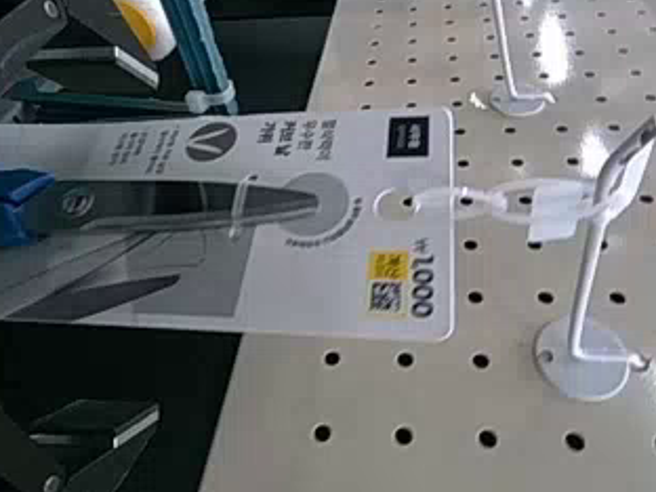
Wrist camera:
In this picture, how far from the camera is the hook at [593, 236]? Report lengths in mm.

The distance between the lens and the hook at [593, 236] is 119 millimeters.

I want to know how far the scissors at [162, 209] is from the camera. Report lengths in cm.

The scissors at [162, 209] sits 13.4 centimeters from the camera.

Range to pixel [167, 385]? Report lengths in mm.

In this image, the depth of pixel [167, 385] is roughly 210 millimeters.

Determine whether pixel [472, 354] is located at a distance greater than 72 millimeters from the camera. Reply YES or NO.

YES.

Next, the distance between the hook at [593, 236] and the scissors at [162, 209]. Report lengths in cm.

The hook at [593, 236] and the scissors at [162, 209] are 12.0 centimeters apart.

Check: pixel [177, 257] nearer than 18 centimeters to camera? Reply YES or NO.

YES.

